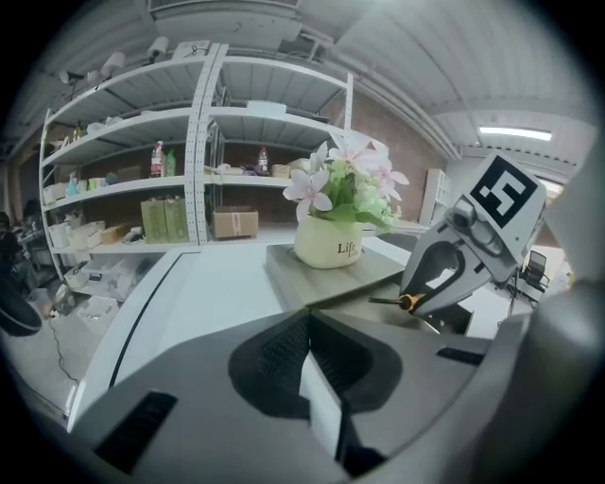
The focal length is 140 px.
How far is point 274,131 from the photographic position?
971 mm

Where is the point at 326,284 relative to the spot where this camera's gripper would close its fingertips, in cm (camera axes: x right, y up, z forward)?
(2.2, -0.4, 7.6)

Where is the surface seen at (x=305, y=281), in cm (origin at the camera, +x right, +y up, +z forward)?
(0.2, -5.4, 18.9)

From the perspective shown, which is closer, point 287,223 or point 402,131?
point 287,223

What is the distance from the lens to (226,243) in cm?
84.7

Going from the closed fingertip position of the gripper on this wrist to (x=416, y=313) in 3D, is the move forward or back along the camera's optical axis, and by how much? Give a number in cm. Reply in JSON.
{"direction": "forward", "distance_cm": 2.3}

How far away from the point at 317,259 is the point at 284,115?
95.5 centimetres

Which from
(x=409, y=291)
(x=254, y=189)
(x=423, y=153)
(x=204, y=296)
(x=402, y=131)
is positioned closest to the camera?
(x=409, y=291)

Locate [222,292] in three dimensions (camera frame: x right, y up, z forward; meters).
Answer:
(-0.138, -0.086, 0.215)

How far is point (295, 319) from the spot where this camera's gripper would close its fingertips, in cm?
2.5

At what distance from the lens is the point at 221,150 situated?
3.564 feet

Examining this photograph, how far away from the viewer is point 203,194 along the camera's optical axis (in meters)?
0.73

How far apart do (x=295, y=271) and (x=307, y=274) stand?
0.062 ft

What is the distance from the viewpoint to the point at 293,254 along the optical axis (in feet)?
0.86

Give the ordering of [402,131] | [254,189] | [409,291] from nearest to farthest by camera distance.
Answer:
[409,291] < [254,189] < [402,131]

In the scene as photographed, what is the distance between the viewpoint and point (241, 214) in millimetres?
844

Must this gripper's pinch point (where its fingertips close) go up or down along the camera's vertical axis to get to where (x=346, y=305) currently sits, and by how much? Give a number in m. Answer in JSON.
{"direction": "down", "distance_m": 0.047}

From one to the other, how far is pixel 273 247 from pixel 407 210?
300.5 cm

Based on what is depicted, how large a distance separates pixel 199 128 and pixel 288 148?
914 millimetres

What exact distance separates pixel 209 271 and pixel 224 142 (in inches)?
54.64

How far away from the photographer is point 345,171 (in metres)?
0.16

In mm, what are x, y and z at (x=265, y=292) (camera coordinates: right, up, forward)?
(-67, -87, 231)

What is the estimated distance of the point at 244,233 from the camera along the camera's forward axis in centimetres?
90.7

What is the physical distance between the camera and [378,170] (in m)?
0.18

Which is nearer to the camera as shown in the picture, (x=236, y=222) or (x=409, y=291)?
(x=409, y=291)

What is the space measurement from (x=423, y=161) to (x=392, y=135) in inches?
43.64

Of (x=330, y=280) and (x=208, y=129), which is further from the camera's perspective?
(x=208, y=129)
